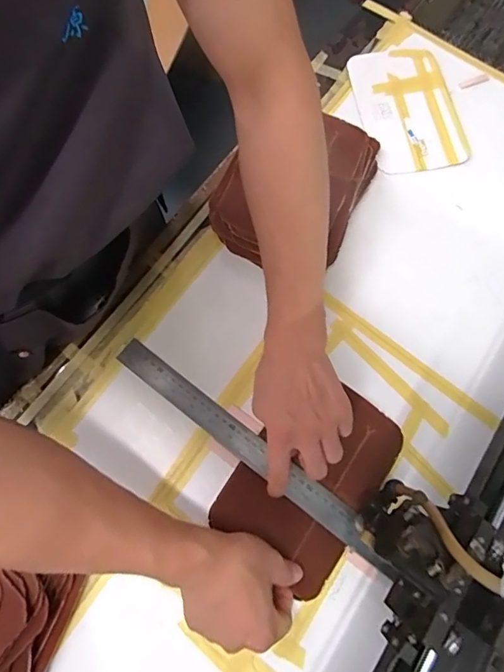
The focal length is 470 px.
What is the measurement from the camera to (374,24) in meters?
0.644

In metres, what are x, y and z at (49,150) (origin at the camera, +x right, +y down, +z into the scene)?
(-0.120, -0.111, 0.266)

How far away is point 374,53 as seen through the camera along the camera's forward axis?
0.618 m

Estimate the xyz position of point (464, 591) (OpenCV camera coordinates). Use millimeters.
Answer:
(139, 163, 337)

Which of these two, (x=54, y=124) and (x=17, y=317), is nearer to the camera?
(x=54, y=124)

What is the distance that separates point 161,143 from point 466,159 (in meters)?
0.448

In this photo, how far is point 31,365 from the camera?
0.493 meters

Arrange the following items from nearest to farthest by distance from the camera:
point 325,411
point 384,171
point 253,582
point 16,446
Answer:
point 16,446
point 253,582
point 325,411
point 384,171

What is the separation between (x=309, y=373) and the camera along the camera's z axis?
44.8cm

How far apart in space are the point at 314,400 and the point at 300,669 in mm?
243

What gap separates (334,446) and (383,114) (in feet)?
1.448

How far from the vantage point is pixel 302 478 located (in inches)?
20.15

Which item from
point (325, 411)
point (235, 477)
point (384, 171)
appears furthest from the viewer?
point (384, 171)

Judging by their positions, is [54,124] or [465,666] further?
[465,666]

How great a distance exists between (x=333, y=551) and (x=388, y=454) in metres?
0.110

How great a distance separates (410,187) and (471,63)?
0.230 meters

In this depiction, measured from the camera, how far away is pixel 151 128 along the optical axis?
0.308m

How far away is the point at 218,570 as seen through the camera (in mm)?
402

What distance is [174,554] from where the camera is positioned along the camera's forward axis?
0.371 m

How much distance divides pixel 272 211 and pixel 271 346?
12.6cm

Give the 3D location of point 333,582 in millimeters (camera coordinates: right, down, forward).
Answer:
(79, 232, 495)

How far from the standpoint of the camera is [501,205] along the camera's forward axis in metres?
0.589

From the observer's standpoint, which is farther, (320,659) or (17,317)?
(320,659)
